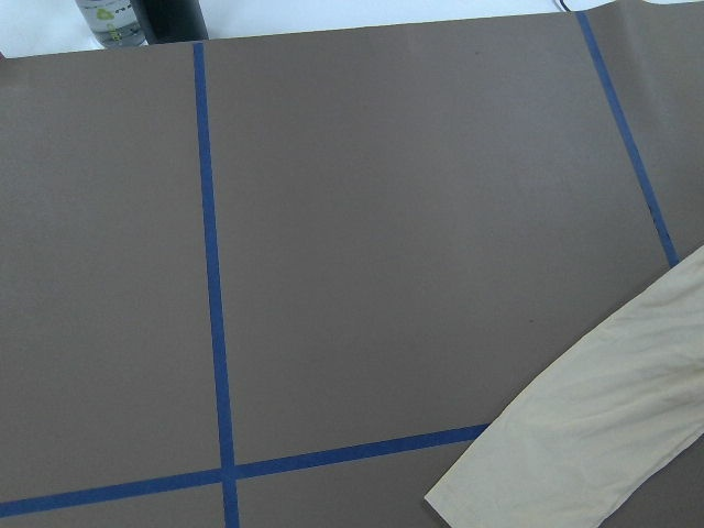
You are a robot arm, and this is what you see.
Estimate the camera's range to point column 98, row 437. Answer: 38.3 cm
What's the z-distance of point column 206, row 66 from the camera? Answer: 49.3 cm
How far is point column 589, row 427 from me, looking through this camera? Answer: 40.2 cm
For this image, determine the depth of point column 536, row 43. Answer: 52.4 cm
Can you tell how far point column 559, row 343 is from the camera? Answer: 42.6 cm
distance camera point column 321, row 83 Answer: 49.4 cm
Quick one: depth of point column 548, row 279? Answer: 44.3 cm
